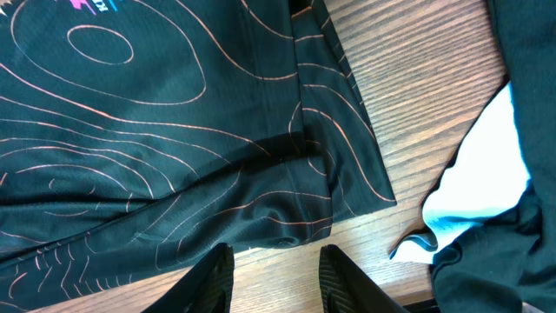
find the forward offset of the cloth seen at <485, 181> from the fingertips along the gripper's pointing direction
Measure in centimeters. Roughly 8.3 cm
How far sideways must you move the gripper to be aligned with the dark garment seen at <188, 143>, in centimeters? 4.8 cm left
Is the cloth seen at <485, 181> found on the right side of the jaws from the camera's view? Yep
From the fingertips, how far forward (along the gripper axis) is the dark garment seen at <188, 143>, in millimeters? Roughly 69 mm
